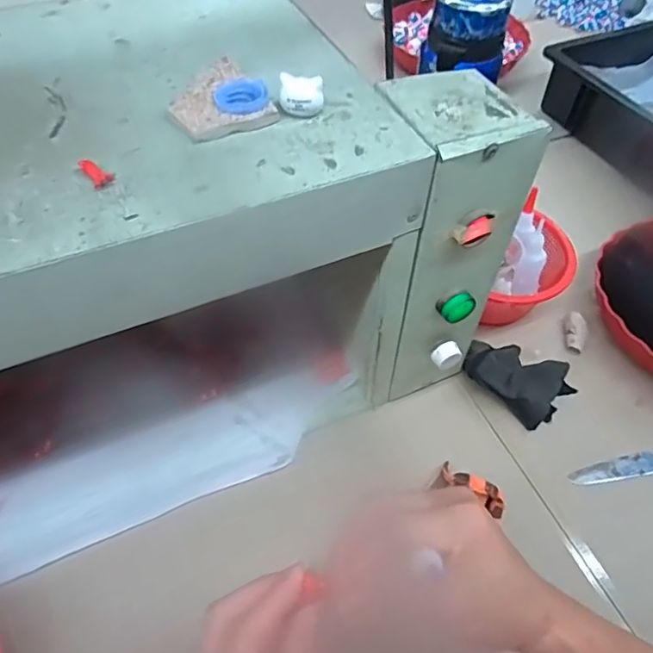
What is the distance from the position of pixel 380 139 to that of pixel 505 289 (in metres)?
0.289

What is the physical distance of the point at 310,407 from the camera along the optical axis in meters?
0.504

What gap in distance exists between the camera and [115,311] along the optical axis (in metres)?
0.280

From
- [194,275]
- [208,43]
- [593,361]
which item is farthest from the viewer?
[593,361]

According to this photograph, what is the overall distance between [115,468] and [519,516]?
14.20 inches

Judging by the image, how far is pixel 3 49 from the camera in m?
0.356

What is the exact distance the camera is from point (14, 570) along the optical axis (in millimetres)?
412

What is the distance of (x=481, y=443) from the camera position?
1.628 feet

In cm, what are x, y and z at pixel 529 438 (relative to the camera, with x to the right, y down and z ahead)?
(19.4, 10.7, 50.5)

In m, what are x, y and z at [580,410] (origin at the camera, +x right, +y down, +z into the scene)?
(0.254, 0.084, 0.529)

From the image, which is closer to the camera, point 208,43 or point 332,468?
point 208,43

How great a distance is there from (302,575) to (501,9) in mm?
481

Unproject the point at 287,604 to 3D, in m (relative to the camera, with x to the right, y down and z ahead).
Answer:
(-0.020, 0.139, 0.264)

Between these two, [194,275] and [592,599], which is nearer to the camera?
[194,275]

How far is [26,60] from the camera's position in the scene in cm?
34.6

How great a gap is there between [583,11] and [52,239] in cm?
112.6

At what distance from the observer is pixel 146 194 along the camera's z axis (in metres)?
0.273

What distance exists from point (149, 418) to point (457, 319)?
0.294 metres

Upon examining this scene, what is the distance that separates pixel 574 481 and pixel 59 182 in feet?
1.551

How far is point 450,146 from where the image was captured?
309mm

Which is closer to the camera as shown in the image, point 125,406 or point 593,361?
point 125,406

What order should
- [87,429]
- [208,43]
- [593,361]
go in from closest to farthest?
[208,43], [87,429], [593,361]

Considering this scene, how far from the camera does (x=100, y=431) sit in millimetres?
485
